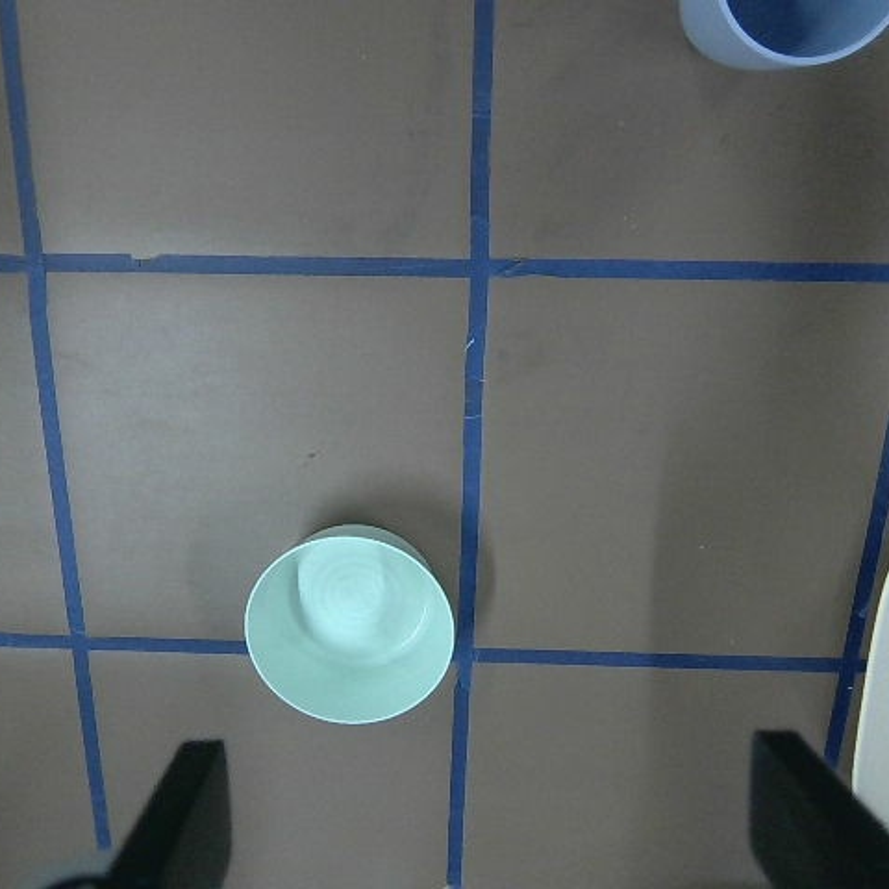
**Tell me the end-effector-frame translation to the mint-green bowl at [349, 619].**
59 millimeters to the left, 86 millimeters down, 362 millimeters forward.

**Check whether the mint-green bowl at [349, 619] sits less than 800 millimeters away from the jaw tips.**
Yes.

